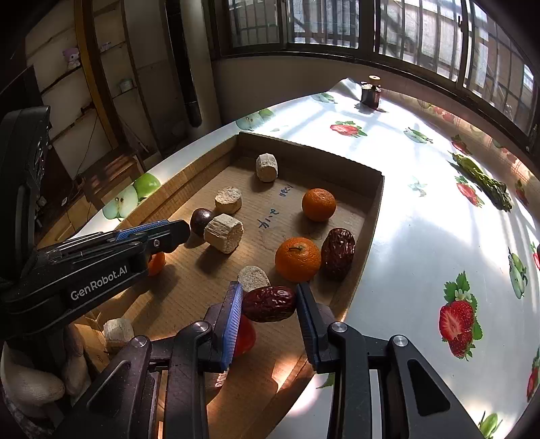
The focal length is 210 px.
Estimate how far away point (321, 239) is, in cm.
18.9
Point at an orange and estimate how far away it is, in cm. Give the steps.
Pixel: (297, 261)
Edge pixels: (284, 277), (311, 241)
Size in pixels = sqrt((311 - 284)**2 + (277 - 241)**2) = 45 px
Actual size ~ 3.4 cm
Depth = focal length * actual size / size in pixels = 210 * 3.4 / 45 = 15.9 cm
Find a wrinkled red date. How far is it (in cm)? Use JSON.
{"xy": [265, 304], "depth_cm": 11.0}
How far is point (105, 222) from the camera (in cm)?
21.5
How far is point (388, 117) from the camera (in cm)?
41.2
